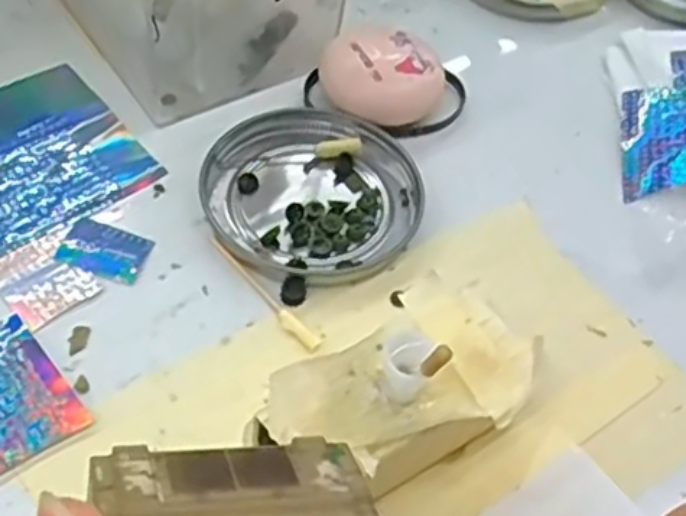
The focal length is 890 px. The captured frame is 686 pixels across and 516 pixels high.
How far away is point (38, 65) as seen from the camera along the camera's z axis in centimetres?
35.9

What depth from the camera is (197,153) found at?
33.2cm

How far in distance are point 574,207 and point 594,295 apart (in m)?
0.041

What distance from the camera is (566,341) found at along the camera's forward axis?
0.300 m

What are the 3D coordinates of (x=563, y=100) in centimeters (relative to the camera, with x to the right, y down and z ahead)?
(9.3, -6.6, 37.8)

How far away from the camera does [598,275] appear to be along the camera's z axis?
1.063 feet

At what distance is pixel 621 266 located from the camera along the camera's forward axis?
1.074 ft

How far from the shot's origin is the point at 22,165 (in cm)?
32.3

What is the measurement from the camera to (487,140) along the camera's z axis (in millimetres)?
358

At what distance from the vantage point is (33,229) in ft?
1.004

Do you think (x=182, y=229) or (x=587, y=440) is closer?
(x=587, y=440)

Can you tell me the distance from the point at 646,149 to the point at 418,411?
6.84 inches

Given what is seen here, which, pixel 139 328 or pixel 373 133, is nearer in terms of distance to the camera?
pixel 139 328

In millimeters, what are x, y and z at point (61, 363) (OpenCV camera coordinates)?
(-88, 33, 274)

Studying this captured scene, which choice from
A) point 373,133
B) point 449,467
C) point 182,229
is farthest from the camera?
point 373,133

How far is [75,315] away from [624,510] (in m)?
0.182

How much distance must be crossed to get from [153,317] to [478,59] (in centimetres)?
18.6

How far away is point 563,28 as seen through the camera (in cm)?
40.5

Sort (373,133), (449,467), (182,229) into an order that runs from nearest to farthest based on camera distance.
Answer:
(449,467) → (182,229) → (373,133)

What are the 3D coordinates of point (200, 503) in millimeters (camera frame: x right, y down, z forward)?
(-25, 43, 154)

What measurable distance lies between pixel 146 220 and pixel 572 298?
15.3 centimetres

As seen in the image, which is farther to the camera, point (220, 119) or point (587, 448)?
point (220, 119)

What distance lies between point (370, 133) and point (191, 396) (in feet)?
0.424
